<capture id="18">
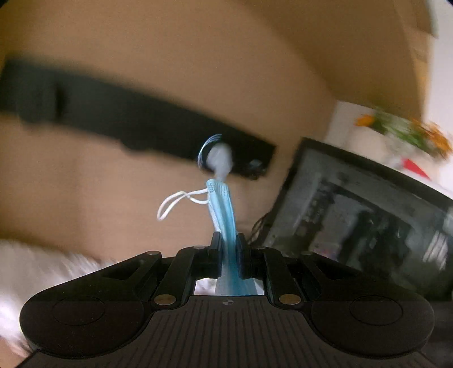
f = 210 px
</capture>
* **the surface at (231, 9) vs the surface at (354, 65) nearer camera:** the surface at (231, 9)
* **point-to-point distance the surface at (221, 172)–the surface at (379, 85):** 35.4 cm
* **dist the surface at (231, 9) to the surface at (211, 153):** 23.5 cm
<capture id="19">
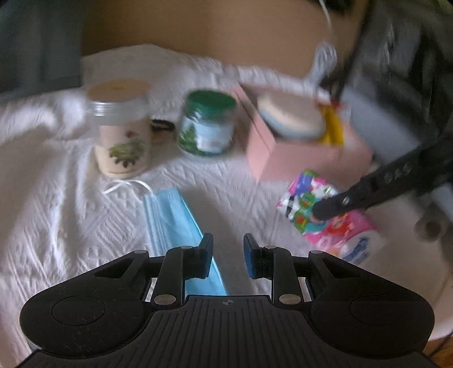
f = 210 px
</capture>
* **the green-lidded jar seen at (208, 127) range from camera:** 23.7 cm
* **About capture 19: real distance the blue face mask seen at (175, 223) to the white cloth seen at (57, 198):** 15.1 cm
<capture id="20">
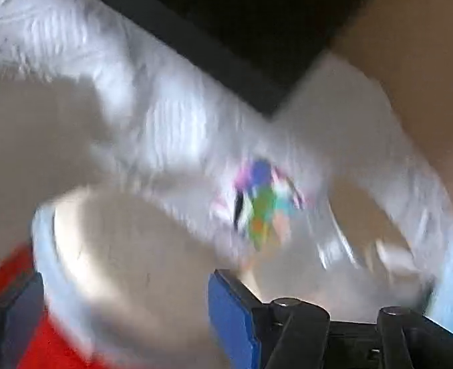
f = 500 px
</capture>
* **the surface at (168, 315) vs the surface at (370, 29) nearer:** the surface at (168, 315)
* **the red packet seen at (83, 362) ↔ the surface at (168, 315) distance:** 4.7 cm
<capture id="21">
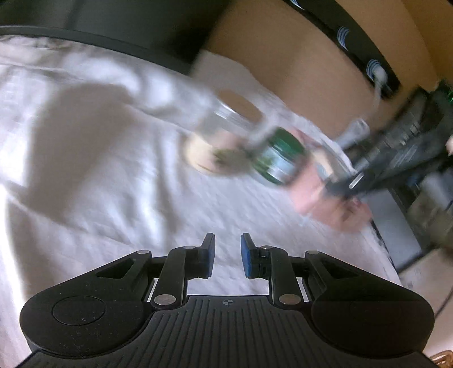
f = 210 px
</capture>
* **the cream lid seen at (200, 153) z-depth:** 26.9 cm
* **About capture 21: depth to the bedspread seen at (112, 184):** 20.3 cm
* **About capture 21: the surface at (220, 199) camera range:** 27.2 cm
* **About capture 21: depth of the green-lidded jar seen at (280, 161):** 30.9 cm
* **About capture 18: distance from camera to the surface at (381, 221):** 23.7 cm
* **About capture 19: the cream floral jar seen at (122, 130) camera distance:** 19.0 cm
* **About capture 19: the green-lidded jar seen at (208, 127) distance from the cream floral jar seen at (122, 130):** 9.7 cm
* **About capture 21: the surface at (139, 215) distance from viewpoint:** 19.5 cm
